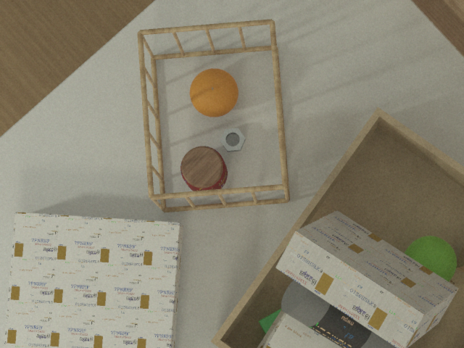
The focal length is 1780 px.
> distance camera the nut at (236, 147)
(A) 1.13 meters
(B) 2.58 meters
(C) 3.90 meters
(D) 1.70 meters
B
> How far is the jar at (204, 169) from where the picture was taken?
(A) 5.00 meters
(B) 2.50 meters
B
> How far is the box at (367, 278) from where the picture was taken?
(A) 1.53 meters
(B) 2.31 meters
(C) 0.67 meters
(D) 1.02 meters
B
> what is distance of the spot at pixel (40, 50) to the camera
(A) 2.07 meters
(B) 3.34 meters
B
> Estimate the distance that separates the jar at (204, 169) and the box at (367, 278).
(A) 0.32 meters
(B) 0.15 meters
A
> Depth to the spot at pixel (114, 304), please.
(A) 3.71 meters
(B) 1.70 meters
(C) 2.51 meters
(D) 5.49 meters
C
